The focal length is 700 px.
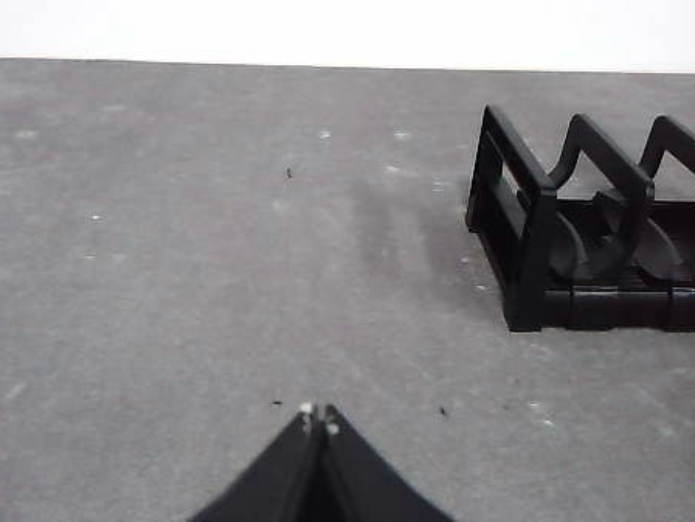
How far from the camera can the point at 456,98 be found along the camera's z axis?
2.233 ft

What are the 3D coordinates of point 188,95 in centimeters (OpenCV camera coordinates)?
(-14.7, -15.3, 65.2)

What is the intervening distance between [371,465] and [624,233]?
29.4 centimetres

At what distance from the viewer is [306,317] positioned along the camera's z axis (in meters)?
0.359

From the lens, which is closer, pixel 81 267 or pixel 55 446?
pixel 55 446

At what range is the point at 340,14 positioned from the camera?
74.0 centimetres

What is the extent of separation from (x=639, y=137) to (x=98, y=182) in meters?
0.439

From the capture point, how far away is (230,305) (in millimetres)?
365

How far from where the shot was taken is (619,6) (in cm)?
75.1

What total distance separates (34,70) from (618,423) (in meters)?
0.638

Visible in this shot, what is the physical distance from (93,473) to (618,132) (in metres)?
0.515

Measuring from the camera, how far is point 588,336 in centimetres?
35.9

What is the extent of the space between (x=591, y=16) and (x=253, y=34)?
13.85 inches

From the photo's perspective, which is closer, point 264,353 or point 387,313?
point 264,353

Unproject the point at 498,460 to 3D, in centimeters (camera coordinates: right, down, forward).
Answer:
(6.0, 8.0, 28.3)

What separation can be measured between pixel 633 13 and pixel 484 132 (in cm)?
42.7

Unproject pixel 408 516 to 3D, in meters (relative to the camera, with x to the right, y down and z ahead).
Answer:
(0.008, 0.032, 0.088)

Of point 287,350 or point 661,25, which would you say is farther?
point 661,25

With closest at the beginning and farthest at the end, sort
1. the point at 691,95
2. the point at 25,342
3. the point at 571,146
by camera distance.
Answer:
1. the point at 25,342
2. the point at 571,146
3. the point at 691,95

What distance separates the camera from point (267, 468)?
10.1 centimetres

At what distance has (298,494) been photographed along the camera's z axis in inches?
3.73

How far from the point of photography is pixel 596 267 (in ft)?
1.206

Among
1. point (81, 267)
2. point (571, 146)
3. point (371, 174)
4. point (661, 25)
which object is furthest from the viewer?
point (661, 25)
